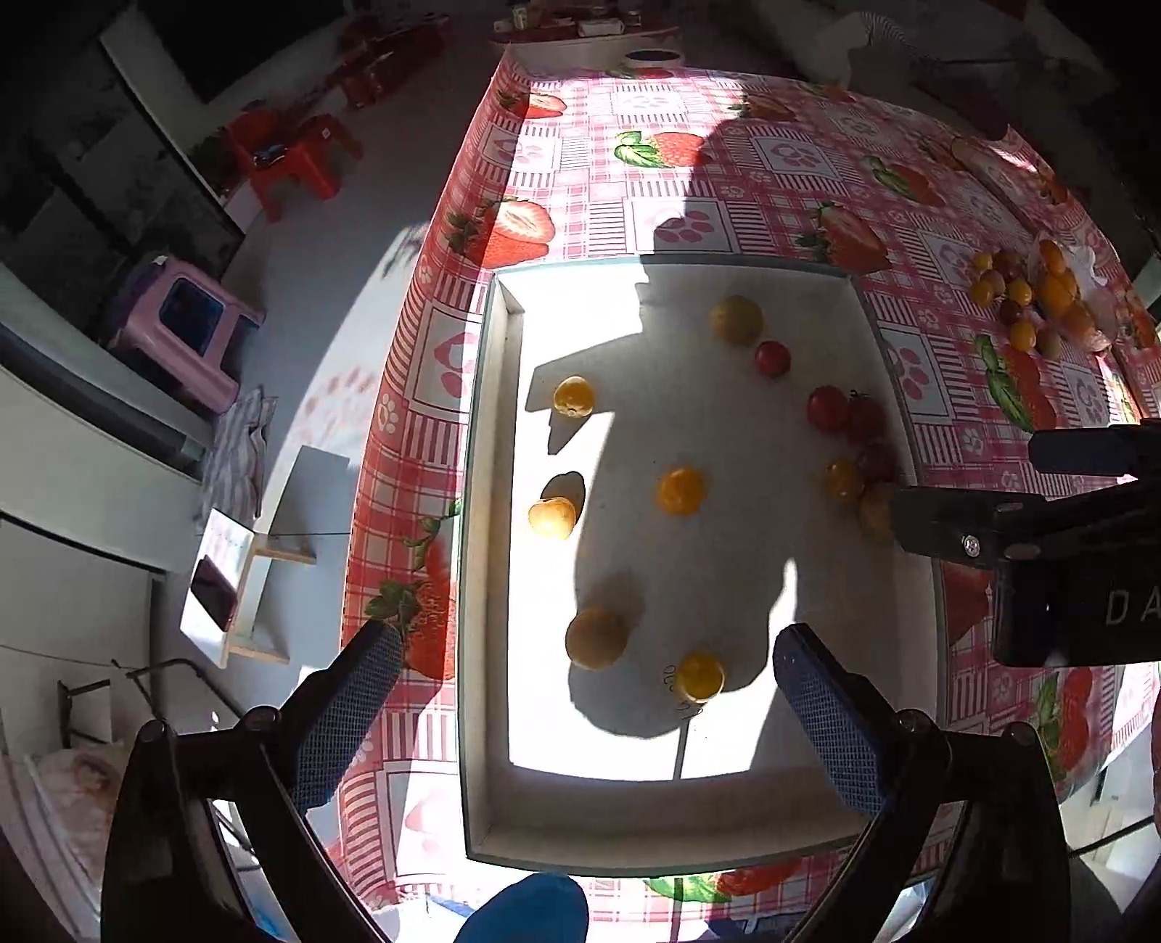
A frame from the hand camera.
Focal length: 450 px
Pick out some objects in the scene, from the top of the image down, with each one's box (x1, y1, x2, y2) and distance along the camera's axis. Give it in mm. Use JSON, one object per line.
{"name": "white tray", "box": [458, 255, 943, 875], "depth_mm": 206}
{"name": "brown round fruit", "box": [710, 295, 764, 346], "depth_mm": 215}
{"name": "red tomato", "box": [755, 340, 791, 377], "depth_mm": 208}
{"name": "red tomato", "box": [807, 385, 849, 433], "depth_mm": 196}
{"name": "red tomato", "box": [847, 395, 886, 445], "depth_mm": 194}
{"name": "brown round fruit", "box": [825, 458, 866, 504], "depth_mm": 183}
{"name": "brown round fruit", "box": [565, 607, 628, 670], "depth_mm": 170}

